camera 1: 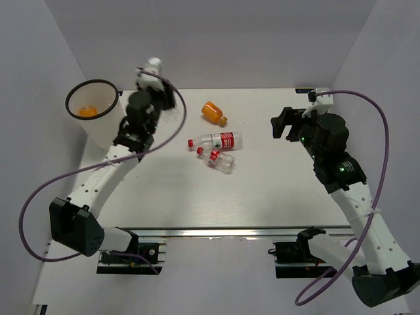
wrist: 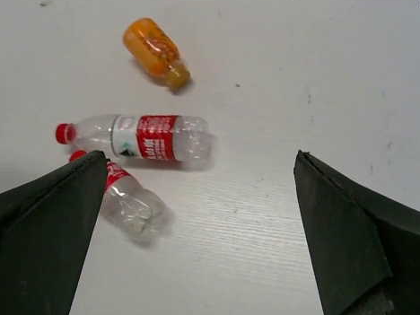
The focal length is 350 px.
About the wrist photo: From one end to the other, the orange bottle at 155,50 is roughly 12.7cm.
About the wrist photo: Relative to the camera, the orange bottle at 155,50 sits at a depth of 54.1cm.
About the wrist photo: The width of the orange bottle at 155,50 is 6.3cm.
